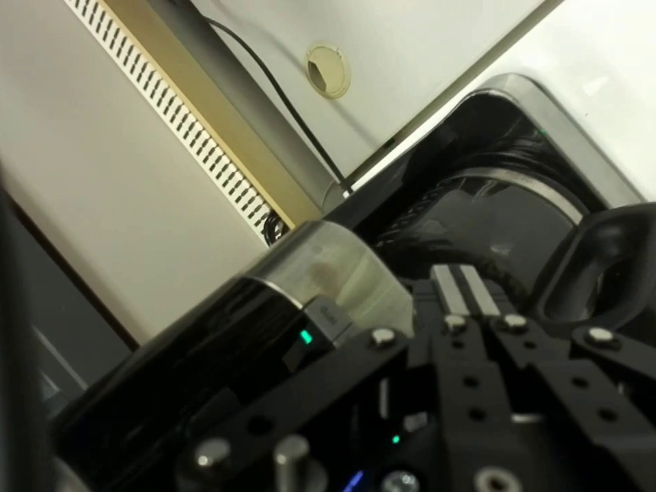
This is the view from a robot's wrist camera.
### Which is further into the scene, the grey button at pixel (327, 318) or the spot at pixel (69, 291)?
the spot at pixel (69, 291)

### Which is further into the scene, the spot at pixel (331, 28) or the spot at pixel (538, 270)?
the spot at pixel (331, 28)

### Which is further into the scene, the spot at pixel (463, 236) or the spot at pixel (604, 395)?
the spot at pixel (463, 236)

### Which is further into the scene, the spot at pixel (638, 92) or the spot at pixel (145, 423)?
the spot at pixel (638, 92)

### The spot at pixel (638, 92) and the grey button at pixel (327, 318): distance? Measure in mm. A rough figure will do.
286 millimeters

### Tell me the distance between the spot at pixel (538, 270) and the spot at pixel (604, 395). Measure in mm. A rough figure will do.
213 millimeters

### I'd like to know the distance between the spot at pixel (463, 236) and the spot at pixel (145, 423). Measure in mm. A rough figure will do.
216 millimeters

